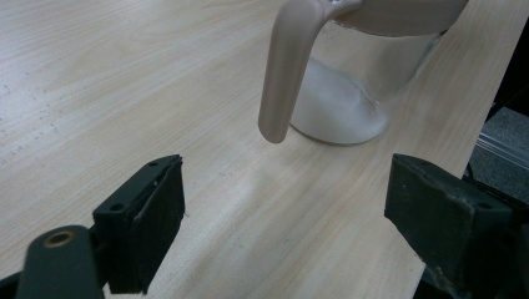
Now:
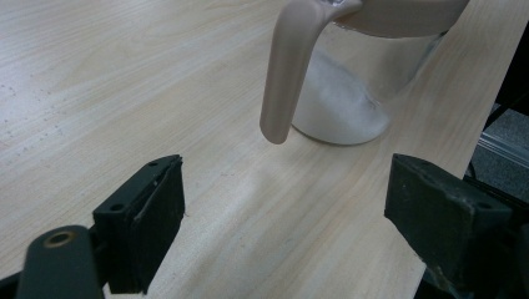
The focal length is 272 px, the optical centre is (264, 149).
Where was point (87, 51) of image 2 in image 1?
[84, 49]
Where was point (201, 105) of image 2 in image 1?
[199, 104]
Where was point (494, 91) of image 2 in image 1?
[493, 90]
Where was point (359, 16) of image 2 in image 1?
[359, 14]
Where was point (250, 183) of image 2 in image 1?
[248, 183]
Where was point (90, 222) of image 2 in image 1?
[88, 222]
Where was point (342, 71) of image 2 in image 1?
[341, 70]
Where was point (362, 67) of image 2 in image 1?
[361, 66]
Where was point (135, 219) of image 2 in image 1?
on the gripper
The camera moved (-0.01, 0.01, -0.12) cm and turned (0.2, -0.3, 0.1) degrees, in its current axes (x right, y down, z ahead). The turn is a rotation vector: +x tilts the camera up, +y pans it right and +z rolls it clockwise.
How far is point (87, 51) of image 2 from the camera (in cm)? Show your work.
Match in image 1: (84, 49)
Lens distortion: small
With the camera's turn undone = (84, 49) rotated by (-0.2, 0.3, -0.1) degrees = (86, 51)
Disparity in x = 86 - 87 = -1 px, too small to triangulate
Depth ≈ 21.2 cm
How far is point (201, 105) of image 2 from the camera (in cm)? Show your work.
Match in image 1: (199, 104)
Lens distortion: small
With the camera's turn undone = (199, 104) rotated by (-0.2, 0.3, -0.1) degrees = (200, 105)
Disparity in x = 200 - 201 = -1 px, too small to triangulate
Depth ≈ 18.7 cm
